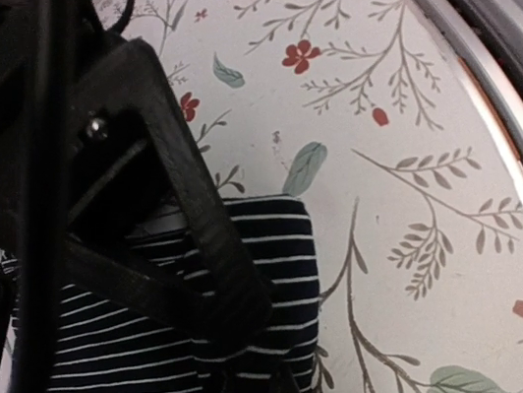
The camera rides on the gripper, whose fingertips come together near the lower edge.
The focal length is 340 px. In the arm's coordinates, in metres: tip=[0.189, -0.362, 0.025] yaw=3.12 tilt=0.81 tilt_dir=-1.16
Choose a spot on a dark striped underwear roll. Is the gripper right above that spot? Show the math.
Dark striped underwear roll: pixel (130, 376)
Where the gripper would land: (261, 372)
Gap right in the picture ≈ -0.066 m
Gap up in the picture ≈ -0.012 m
Picture right, in the arm's axes = (cos(yaw), sin(yaw)) = (cos(3.12), sin(3.12)) = (-1.000, 0.022)
Picture up, in the arm's axes = (-sin(yaw), cos(yaw)) = (-0.022, -1.000)
Move = gap right × picture right + gap up × picture up = -0.066 × (-1.000, 0.022) + (-0.012) × (-0.022, -1.000) = (0.066, 0.011) m
New position = tip + move = (0.189, -0.362) + (0.066, 0.011) = (0.255, -0.351) m
Distance to move = √(0.066² + 0.011²) = 0.067 m
Lined up (within 0.02 m)? 0.067 ≥ 0.02, so no
